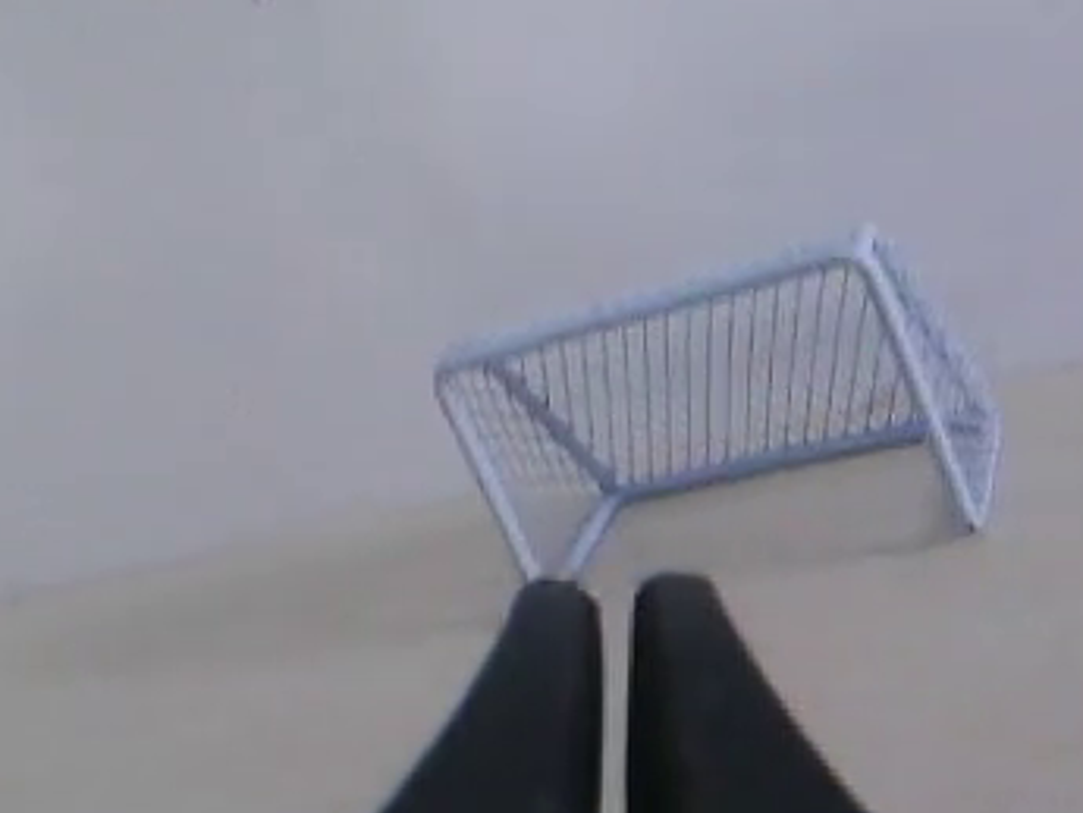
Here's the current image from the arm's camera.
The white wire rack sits 721 millimeters from the camera.
